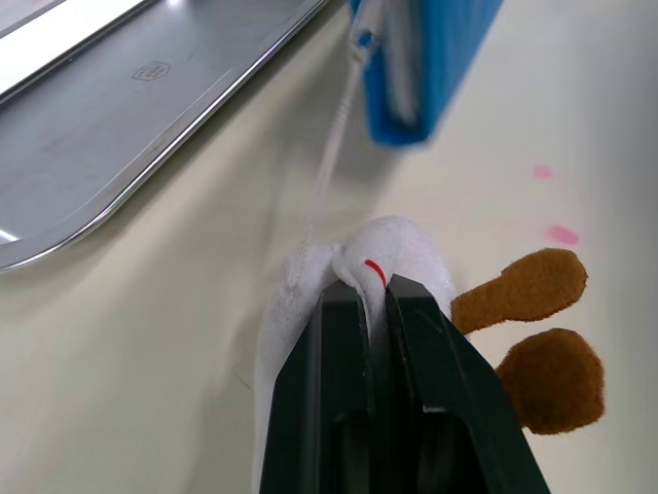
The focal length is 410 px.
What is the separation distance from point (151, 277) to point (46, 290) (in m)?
0.043

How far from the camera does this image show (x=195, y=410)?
0.386 feet

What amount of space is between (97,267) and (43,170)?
0.086m

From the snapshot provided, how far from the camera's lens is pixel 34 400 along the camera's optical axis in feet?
0.420

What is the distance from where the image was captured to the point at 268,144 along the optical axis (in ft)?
0.611

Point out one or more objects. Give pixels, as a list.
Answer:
- thin white cord (335, 138)

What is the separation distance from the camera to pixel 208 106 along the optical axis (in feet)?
0.628

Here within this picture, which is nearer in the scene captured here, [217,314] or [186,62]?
[217,314]

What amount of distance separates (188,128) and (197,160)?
0.015 m

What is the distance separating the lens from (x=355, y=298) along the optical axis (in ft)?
0.259

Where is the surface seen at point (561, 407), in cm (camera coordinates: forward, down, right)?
(7.2, 2.9, 4.1)

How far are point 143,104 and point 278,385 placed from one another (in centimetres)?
21.7

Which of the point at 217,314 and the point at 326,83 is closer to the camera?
the point at 217,314

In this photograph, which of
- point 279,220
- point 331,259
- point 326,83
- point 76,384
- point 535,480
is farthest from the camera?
point 326,83

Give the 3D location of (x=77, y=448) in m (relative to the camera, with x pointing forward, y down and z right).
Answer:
(0.117, 0.059, -0.074)

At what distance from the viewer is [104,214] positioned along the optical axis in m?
0.157

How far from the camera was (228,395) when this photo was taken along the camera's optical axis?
118 millimetres

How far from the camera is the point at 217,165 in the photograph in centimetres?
18.5
